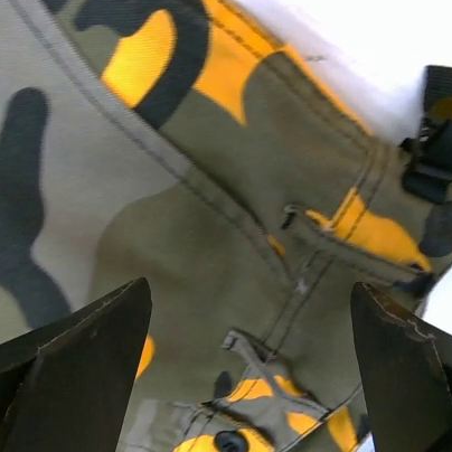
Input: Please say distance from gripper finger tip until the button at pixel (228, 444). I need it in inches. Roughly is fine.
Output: about 4 in
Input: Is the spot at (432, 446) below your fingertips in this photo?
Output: yes
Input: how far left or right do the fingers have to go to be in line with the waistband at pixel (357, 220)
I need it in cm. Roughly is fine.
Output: 4 cm to the right
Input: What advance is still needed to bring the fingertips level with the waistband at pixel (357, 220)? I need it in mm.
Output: about 24 mm
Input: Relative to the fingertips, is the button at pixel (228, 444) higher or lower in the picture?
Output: lower
